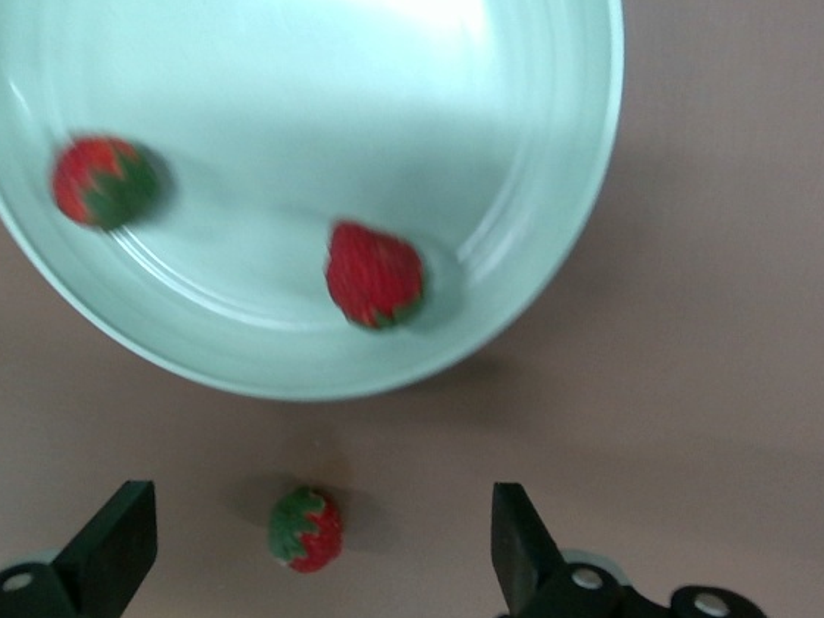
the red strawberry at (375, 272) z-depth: 0.174 m.
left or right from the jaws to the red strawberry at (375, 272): Right.
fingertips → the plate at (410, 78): 0.128 m.
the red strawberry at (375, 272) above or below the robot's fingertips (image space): Above.
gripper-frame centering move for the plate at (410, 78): Right: 0.026 m, up: 0.123 m.
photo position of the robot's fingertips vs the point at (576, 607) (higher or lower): Higher.
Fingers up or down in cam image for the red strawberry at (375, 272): Up.
